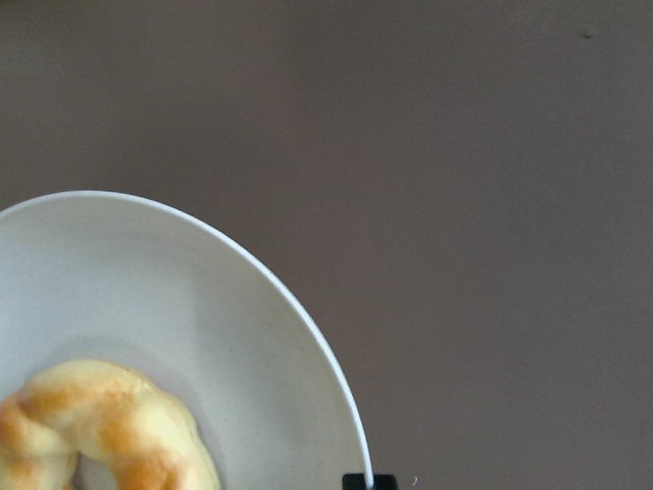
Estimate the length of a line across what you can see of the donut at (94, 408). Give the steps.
Real span: about 4.0 cm
Edge pixels: (109, 362), (109, 469)
Span in pixels = 469 - 362 = 107 px
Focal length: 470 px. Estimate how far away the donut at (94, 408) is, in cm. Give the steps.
Distance = focal length * real span / span in pixels = 470 * 4.0 / 107 = 17.6 cm
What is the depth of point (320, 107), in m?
0.277
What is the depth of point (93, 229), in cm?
19.5
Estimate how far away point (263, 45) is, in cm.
28.8
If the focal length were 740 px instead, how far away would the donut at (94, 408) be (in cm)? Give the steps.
Distance = focal length * real span / span in pixels = 740 * 4.0 / 107 = 27.7 cm
